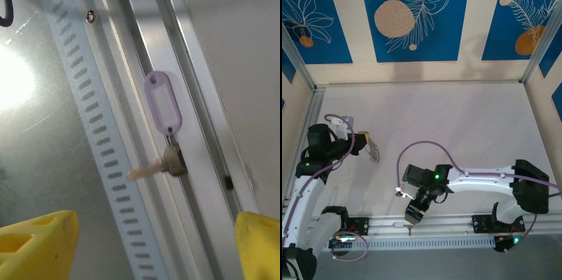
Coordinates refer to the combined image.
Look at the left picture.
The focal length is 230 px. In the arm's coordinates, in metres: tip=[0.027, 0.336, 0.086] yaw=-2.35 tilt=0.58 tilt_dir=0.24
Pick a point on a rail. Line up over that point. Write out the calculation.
Rail: at (213, 146)
Going straight down, the gripper lands at: (210, 171)
Error right in the picture ≈ 0.001 m
Error up in the picture ≈ 0.018 m
Picture right, in the arm's axes = (cos(yaw), sin(yaw)) = (cos(-2.35), sin(-2.35)) = (-0.703, -0.711)
Picture up, in the arm's axes = (-sin(yaw), cos(yaw)) = (0.711, -0.703)
Move = error right × picture right + error up × picture up = 0.001 × (-0.703, -0.711) + 0.018 × (0.711, -0.703) = (0.012, -0.013) m
Goal = tip + move = (0.027, 0.336) + (0.012, -0.013) = (0.039, 0.323) m
Length of the move = √(0.012² + (-0.013)²) = 0.018 m
Lined up before the move (within 0.02 m)? 0.018 < 0.02, so yes
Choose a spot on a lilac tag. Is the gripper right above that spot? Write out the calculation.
Lilac tag: at (163, 108)
Going straight down, the gripper lands at: (210, 171)
Error right in the picture ≈ -0.038 m
Error up in the picture ≈ 0.043 m
Picture right, in the arm's axes = (cos(yaw), sin(yaw)) = (cos(-2.35), sin(-2.35)) = (-0.703, -0.711)
Picture up, in the arm's axes = (-sin(yaw), cos(yaw)) = (0.711, -0.703)
Move = error right × picture right + error up × picture up = -0.038 × (-0.703, -0.711) + 0.043 × (0.711, -0.703) = (0.057, -0.003) m
Goal = tip + move = (0.027, 0.336) + (0.057, -0.003) = (0.084, 0.333) m
Length of the move = √(0.057² + (-0.003)²) = 0.057 m
Lined up (within 0.02 m)? 0.057 ≥ 0.02, so no
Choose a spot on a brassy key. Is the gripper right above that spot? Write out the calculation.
Brassy key: at (163, 165)
Going straight down, the gripper lands at: (210, 171)
Error right in the picture ≈ -0.037 m
Error up in the picture ≈ -0.001 m
Picture right, in the arm's axes = (cos(yaw), sin(yaw)) = (cos(-2.35), sin(-2.35)) = (-0.703, -0.711)
Picture up, in the arm's axes = (-sin(yaw), cos(yaw)) = (0.711, -0.703)
Move = error right × picture right + error up × picture up = -0.037 × (-0.703, -0.711) + (-0.001) × (0.711, -0.703) = (0.025, 0.027) m
Goal = tip + move = (0.027, 0.336) + (0.025, 0.027) = (0.052, 0.363) m
Length of the move = √(0.025² + 0.027²) = 0.037 m
Lined up (within 0.02 m)? 0.037 ≥ 0.02, so no
